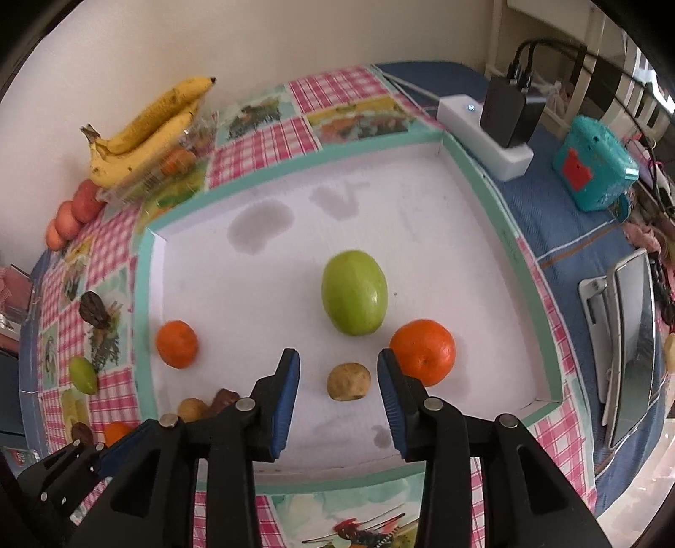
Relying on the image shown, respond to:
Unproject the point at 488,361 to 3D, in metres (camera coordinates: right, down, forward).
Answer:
(0.102, 0.048, 0.148)

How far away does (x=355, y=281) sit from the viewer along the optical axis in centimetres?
13.9

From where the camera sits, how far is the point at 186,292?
0.643 ft

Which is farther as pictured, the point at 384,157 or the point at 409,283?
the point at 384,157

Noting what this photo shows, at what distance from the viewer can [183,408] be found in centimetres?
14.5

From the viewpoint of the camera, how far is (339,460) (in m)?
0.14

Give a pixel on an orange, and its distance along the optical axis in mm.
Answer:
[424, 346], 127 mm

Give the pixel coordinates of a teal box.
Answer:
[595,162]

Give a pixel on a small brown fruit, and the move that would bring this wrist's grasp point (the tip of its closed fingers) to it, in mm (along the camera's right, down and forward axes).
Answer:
(349, 382), offset (6, 15, 9)

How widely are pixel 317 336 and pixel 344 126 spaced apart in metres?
0.22

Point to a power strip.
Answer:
[485,135]

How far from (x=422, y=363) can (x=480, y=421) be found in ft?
0.18

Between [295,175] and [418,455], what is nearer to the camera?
[418,455]

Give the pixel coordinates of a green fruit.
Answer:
[355,293]

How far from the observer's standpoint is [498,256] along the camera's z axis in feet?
0.53

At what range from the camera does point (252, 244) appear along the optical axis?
7.82 inches

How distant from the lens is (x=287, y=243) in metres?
0.19

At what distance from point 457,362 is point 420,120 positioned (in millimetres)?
242

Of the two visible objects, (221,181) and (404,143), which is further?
(221,181)

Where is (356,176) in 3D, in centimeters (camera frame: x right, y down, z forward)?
(1.7, -9.6, 20.4)

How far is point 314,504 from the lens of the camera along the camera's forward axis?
13.4cm

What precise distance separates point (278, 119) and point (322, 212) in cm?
18.5
